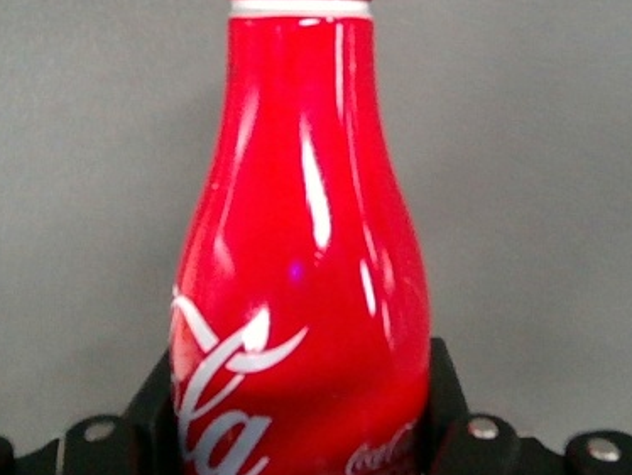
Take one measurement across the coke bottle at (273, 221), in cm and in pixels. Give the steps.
Physical size: about 3.8 cm
Edges: (193, 221), (409, 221)
Apparent size = 409 - 193 = 216 px
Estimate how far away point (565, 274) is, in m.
0.273
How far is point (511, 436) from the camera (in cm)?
10.4
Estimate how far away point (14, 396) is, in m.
0.269
